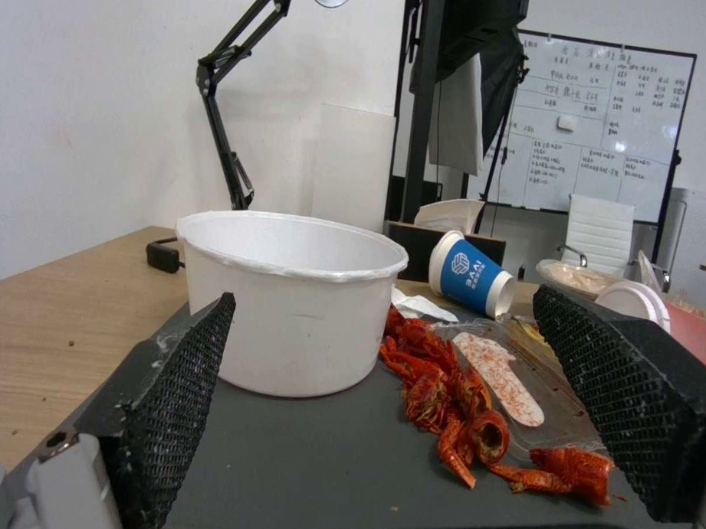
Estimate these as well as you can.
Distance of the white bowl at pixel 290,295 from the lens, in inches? Approx. 10.8 inches
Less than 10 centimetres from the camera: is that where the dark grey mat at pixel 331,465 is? No
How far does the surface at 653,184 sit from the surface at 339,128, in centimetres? Approx. 287.7 centimetres
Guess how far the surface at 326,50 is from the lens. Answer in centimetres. Approx. 71.9 centimetres
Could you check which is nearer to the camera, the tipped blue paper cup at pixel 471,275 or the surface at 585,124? The tipped blue paper cup at pixel 471,275
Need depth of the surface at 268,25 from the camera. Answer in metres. Approx. 0.585 metres
